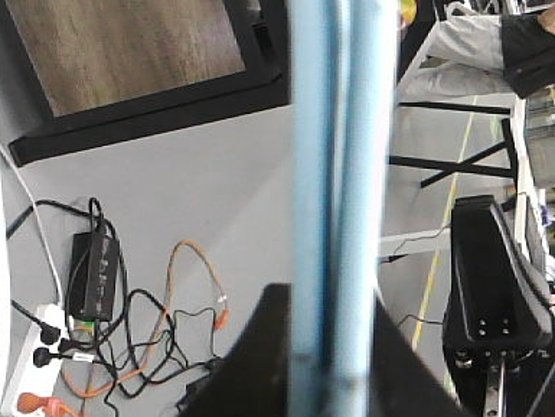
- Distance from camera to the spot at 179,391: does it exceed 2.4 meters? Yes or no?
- no
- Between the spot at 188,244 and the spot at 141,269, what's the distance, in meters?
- ~0.23 meters
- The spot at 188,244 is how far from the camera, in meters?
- ~1.94 meters
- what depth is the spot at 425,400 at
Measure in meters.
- ~0.08 meters
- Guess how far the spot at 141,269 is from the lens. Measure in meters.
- ~1.73 meters
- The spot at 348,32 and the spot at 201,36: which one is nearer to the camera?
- the spot at 348,32
